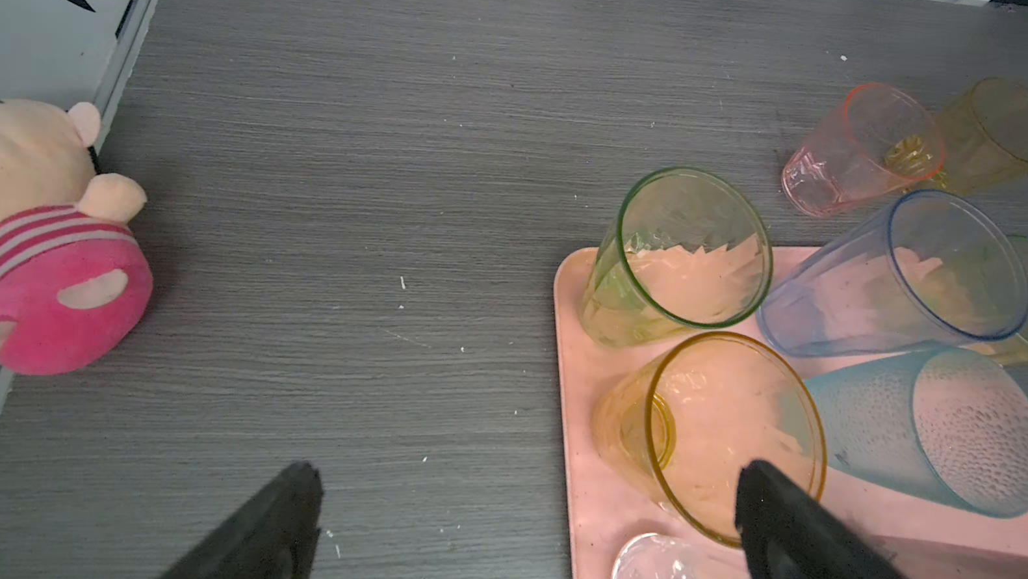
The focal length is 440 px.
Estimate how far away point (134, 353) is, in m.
0.302
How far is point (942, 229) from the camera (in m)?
0.266
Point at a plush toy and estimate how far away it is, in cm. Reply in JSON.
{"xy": [35, 315], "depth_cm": 23.9}
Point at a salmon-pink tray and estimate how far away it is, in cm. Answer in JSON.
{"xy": [615, 512], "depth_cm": 29.8}
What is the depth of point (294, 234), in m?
0.345
